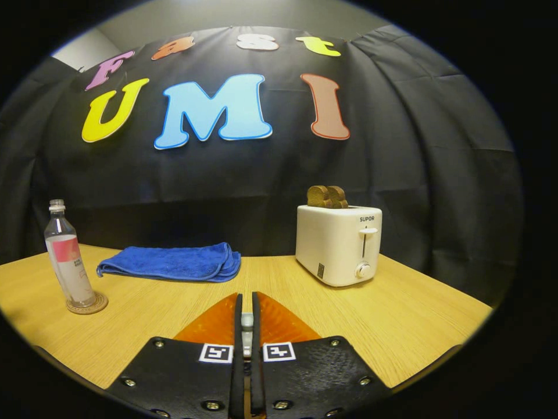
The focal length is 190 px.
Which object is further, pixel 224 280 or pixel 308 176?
pixel 308 176

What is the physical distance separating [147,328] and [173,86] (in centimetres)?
77.0

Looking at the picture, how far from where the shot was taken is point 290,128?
1.705 feet

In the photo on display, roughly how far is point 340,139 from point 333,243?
420 millimetres

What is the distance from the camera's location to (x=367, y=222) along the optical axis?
12.14 inches

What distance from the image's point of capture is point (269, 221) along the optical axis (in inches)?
20.58

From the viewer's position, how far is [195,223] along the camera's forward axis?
0.485 meters

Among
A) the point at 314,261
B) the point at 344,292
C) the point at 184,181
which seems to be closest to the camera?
the point at 344,292

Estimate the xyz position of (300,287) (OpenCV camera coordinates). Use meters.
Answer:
(0.048, 0.171, 0.332)

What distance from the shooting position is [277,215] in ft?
1.724

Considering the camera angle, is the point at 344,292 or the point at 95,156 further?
the point at 95,156

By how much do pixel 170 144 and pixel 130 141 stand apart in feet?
0.519

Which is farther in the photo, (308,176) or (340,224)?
(308,176)

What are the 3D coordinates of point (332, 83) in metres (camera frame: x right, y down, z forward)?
(0.243, -0.555, 0.552)

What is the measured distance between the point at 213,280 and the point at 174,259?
0.129 metres

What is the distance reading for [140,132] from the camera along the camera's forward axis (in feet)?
1.386

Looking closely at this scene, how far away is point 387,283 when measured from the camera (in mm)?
310

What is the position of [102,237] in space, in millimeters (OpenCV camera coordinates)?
(-613, 110, 426)

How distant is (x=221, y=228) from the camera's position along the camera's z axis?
1.641 ft

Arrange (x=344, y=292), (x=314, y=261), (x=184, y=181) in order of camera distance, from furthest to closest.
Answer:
(x=184, y=181) > (x=314, y=261) > (x=344, y=292)

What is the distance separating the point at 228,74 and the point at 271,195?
0.528 meters

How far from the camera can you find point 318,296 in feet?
0.963

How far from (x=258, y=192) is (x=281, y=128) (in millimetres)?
235
